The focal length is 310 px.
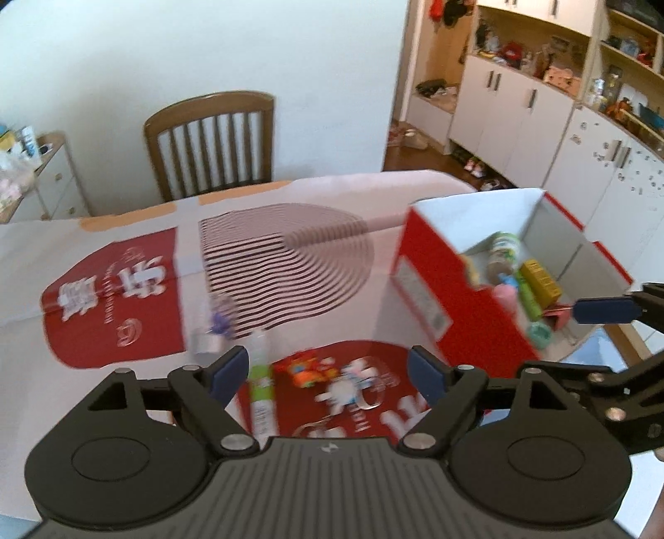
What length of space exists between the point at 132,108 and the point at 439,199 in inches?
40.26

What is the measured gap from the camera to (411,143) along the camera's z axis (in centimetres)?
254.5

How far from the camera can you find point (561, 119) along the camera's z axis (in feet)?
4.43

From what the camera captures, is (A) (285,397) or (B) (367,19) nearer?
(A) (285,397)

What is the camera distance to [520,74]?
1.49m

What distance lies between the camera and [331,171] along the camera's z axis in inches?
52.02

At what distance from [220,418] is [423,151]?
2.90m

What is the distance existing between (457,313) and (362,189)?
31.3 centimetres

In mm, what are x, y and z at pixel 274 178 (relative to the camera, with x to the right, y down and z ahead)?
(-222, -406, 1229)

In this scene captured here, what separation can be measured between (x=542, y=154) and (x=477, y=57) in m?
0.94

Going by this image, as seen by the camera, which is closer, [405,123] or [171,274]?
[171,274]

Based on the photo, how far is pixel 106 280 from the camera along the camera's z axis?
12.73 inches

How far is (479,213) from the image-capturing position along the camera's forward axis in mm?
372

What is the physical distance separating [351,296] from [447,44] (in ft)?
9.97

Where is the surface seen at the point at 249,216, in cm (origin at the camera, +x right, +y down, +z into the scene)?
(-11.8, -9.0, 45.0)

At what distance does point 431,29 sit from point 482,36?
647 mm

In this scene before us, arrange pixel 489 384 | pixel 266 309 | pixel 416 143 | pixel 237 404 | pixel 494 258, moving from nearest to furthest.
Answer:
1. pixel 489 384
2. pixel 237 404
3. pixel 266 309
4. pixel 494 258
5. pixel 416 143

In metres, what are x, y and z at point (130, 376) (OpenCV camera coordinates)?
(-0.065, 0.033, 0.084)

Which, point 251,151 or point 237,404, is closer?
point 237,404

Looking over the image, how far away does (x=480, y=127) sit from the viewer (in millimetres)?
2021

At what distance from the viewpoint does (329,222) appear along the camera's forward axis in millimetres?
435

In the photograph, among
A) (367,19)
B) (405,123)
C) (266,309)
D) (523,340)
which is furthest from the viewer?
(405,123)

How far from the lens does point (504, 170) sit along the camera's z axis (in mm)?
1952
